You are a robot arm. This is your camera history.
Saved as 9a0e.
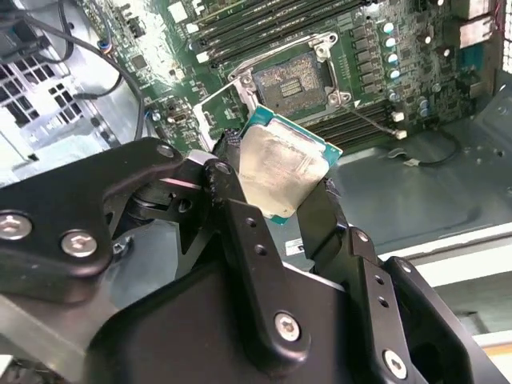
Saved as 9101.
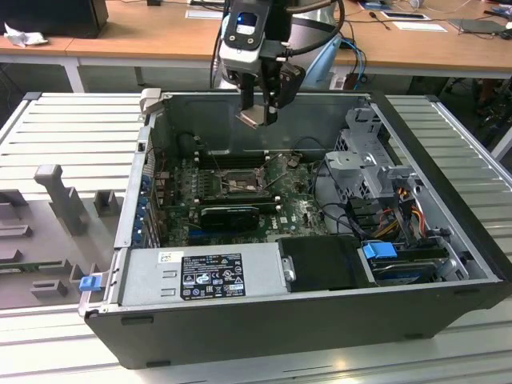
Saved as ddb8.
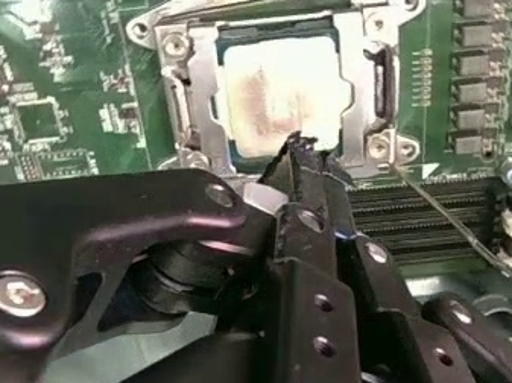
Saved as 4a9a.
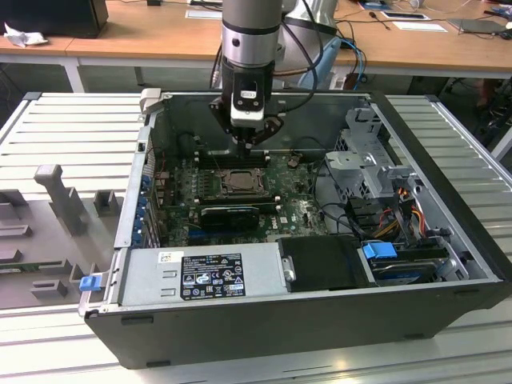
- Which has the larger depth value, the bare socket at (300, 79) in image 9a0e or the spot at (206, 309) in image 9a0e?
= bare socket at (300, 79) in image 9a0e
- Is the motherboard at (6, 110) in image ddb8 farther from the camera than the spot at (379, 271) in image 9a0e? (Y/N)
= Y
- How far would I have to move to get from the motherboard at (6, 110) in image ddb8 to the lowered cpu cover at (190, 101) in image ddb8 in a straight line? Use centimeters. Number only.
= 7.0
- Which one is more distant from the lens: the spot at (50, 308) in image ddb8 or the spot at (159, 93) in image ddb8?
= spot at (159, 93) in image ddb8
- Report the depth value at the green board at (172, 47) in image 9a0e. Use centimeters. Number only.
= 28.0
